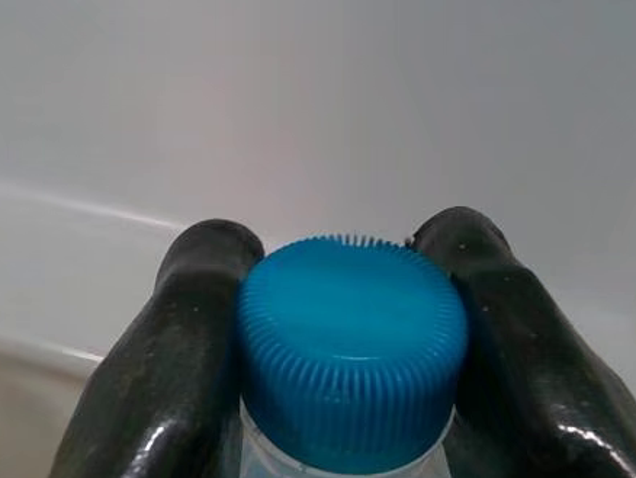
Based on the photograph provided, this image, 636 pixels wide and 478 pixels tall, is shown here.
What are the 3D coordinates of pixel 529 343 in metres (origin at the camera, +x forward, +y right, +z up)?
(0.065, 0.023, -0.011)

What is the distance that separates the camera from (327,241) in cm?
8.4

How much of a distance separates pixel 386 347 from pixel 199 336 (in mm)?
21

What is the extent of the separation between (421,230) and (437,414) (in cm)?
3.8

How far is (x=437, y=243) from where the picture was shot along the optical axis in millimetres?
90

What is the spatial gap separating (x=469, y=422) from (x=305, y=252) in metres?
0.030

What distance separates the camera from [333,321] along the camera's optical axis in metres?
0.070

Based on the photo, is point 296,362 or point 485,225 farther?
point 485,225

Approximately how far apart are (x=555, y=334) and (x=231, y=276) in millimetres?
40

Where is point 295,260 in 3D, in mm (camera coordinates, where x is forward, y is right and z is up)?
(80, -3, -3)

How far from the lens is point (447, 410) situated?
73 millimetres

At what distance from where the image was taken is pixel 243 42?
16.9 centimetres

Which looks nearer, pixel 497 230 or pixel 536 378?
pixel 536 378

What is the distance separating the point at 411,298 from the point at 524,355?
0.015 metres

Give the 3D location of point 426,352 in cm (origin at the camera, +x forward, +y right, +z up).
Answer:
(6.8, 1.2, -1.3)

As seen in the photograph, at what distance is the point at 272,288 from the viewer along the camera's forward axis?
0.245 feet

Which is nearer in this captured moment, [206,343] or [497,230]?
[206,343]

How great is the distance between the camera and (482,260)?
81 mm

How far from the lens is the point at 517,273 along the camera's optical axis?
0.247 ft

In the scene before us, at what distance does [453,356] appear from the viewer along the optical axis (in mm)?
70
